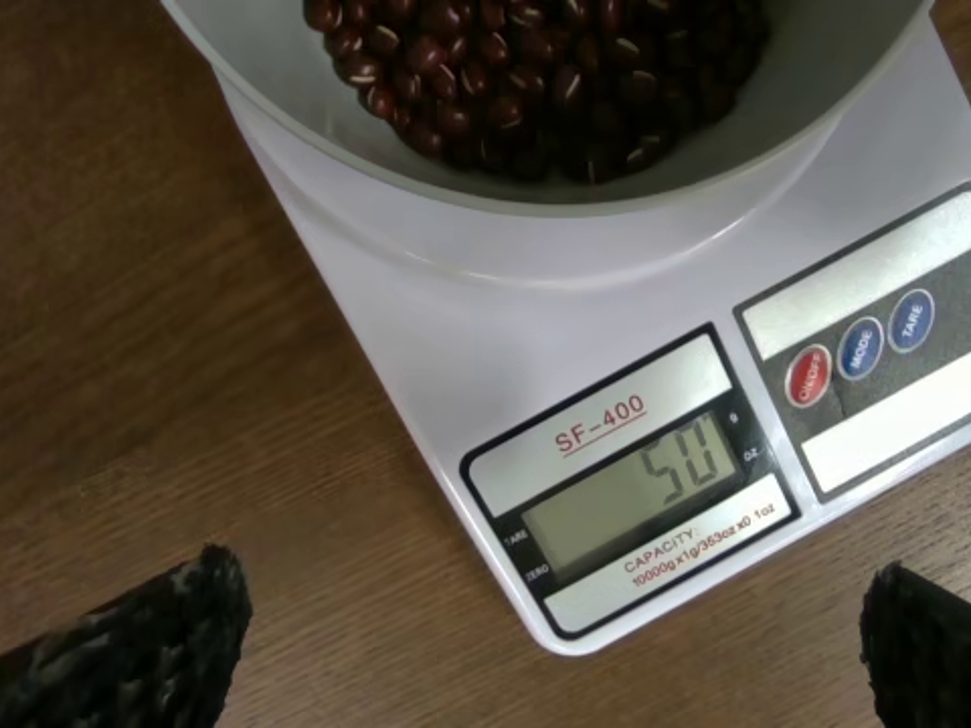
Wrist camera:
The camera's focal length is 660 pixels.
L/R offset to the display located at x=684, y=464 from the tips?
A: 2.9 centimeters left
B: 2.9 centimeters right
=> B
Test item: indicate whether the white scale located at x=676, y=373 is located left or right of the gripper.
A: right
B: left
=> A
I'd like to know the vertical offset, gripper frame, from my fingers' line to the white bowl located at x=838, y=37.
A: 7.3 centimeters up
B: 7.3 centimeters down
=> A
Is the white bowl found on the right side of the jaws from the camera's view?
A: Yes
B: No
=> A
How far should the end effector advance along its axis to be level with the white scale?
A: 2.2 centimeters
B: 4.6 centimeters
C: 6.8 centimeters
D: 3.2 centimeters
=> C
